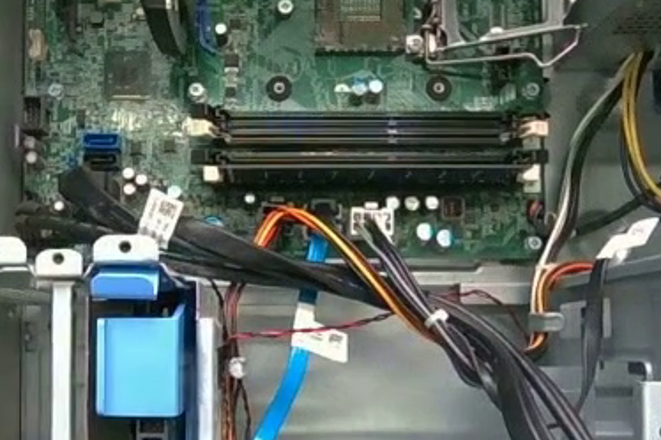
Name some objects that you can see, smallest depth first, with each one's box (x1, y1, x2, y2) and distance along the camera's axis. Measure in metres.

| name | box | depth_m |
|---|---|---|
| black cable bundle | [18, 166, 378, 306] | 0.264 |
| yellow cable | [279, 207, 433, 341] | 0.277 |
| black memory slot | [212, 152, 528, 191] | 0.303 |

